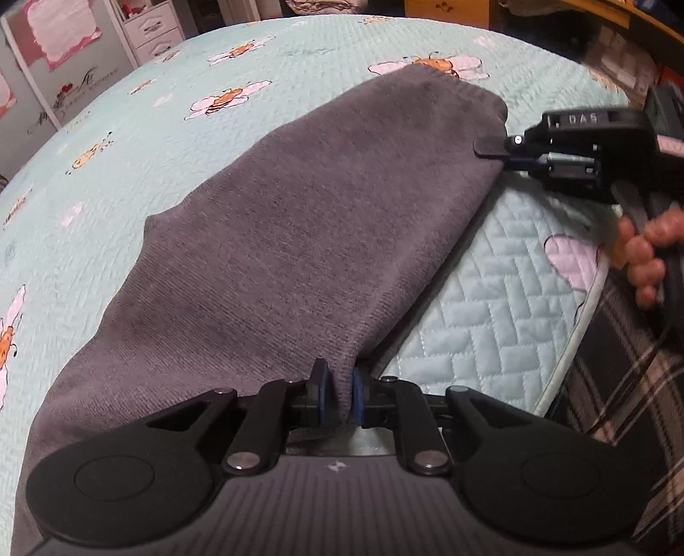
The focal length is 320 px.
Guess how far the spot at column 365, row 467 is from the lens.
0.06 m.
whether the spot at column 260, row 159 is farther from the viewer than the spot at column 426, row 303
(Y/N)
Y.
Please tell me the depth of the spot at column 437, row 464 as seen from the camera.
0.06 m.
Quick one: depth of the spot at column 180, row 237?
0.20 m.
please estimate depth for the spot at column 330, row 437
0.14 m.
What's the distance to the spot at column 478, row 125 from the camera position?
0.23 m.
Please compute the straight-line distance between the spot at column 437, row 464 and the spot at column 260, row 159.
0.22 m.
